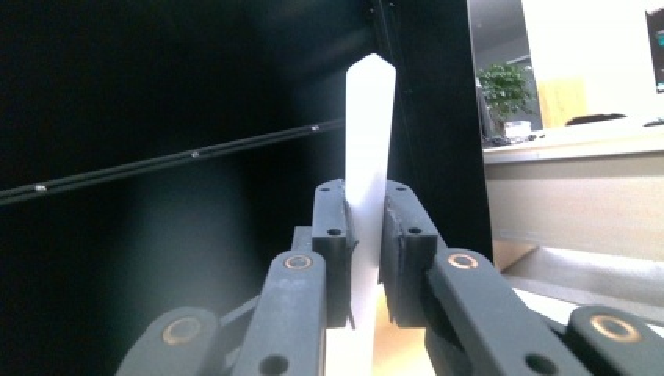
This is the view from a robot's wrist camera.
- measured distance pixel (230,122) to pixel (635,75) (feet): 13.4
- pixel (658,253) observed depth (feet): 4.5
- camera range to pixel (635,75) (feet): 11.2
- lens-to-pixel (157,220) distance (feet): 4.4
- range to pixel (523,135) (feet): 7.0
